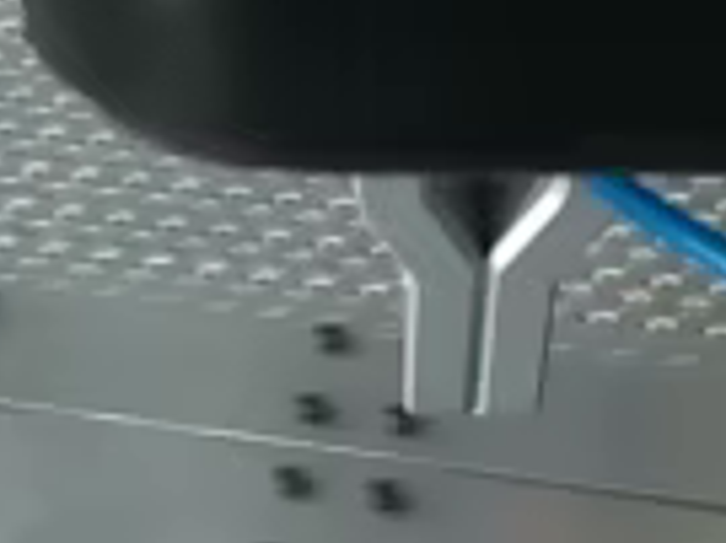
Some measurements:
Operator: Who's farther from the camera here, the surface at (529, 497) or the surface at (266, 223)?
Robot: the surface at (266, 223)
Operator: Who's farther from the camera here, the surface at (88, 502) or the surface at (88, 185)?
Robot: the surface at (88, 185)
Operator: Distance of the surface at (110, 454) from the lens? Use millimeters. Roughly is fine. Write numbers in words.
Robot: five hundred thirty-one millimetres
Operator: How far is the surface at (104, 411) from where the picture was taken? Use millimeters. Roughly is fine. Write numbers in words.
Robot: five hundred forty-three millimetres
